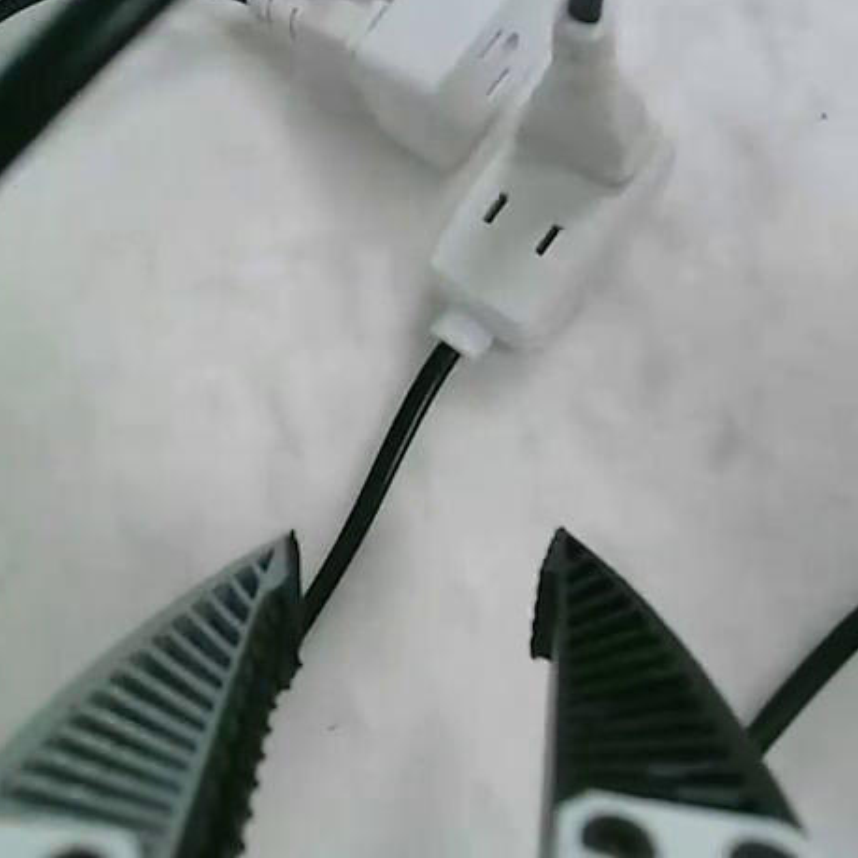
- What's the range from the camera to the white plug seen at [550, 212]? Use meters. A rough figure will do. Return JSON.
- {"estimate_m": 0.14}
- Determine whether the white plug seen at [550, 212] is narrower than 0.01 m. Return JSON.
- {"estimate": false}
